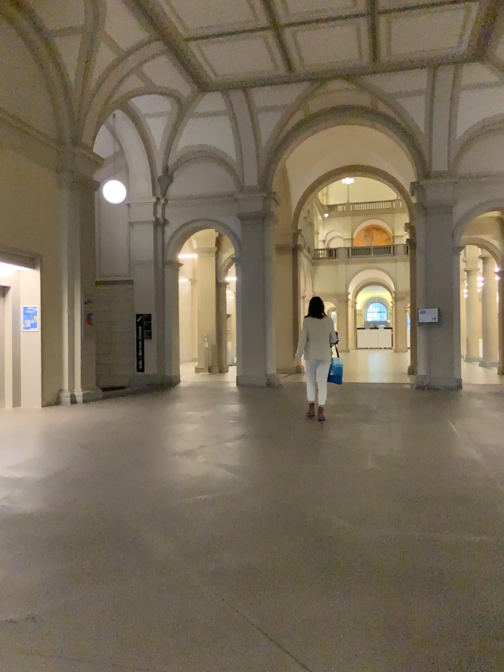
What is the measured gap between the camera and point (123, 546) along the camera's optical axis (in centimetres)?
310

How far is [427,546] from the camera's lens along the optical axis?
3.05 meters

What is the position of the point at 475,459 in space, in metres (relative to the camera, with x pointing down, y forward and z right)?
(1.11, 4.93, 1.96)

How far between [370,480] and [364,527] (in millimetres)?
1052

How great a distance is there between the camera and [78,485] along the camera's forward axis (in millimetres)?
4316

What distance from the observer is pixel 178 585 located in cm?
261

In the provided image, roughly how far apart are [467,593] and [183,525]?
1667 millimetres

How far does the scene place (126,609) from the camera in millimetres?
2393

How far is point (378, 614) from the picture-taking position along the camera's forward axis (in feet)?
7.65

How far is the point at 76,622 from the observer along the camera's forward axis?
90.4 inches

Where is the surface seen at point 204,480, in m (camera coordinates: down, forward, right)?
(1.16, 4.43, -0.38)

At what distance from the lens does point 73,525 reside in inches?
136

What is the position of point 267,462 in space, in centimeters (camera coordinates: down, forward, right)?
(114, 497, 13)

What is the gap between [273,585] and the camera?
260cm
